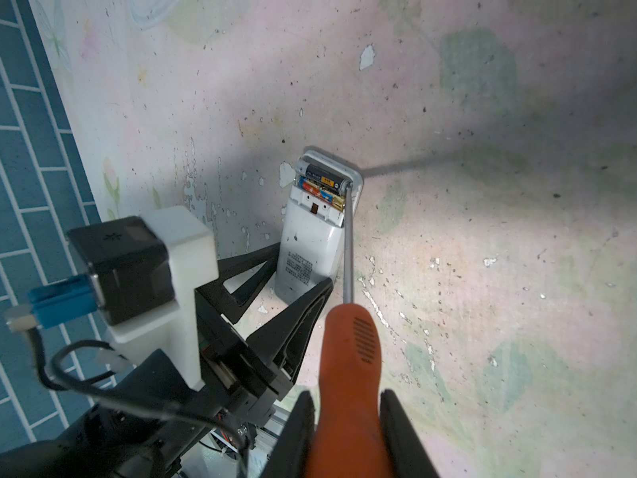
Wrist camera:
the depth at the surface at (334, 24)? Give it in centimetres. 17.8 centimetres.
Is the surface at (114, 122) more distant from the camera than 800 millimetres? No.
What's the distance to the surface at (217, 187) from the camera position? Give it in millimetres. 295 millimetres.
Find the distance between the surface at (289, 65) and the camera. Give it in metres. 0.207 metres.
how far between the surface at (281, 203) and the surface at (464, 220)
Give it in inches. 5.9 inches.
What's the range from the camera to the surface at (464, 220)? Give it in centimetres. 15.4 centimetres.
